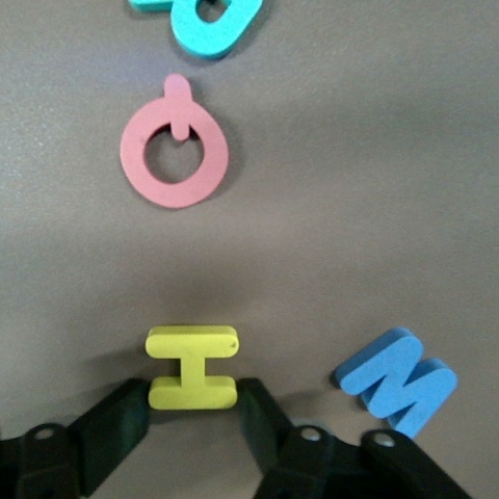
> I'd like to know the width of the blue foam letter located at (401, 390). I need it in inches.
1.4 inches
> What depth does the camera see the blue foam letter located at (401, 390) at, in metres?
0.144 metres
